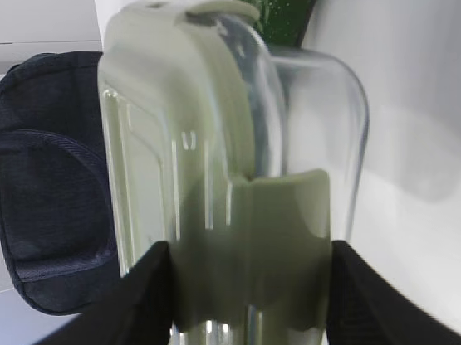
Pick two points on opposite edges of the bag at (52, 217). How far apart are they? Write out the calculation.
Real span: about 22.3 cm
Edges: (39, 54), (61, 314)
Span in pixels = sqrt((61 - 39)^2 + (314 - 54)^2) = 261 px
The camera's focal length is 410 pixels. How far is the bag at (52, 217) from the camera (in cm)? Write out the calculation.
Distance = focal length * real span / span in pixels = 410 * 22.3 / 261 = 35.0 cm
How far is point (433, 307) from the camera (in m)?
0.196
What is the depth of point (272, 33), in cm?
22.7
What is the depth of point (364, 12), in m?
0.200
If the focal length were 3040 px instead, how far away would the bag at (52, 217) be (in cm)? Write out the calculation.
Distance = focal length * real span / span in pixels = 3040 * 22.3 / 261 = 259.7 cm
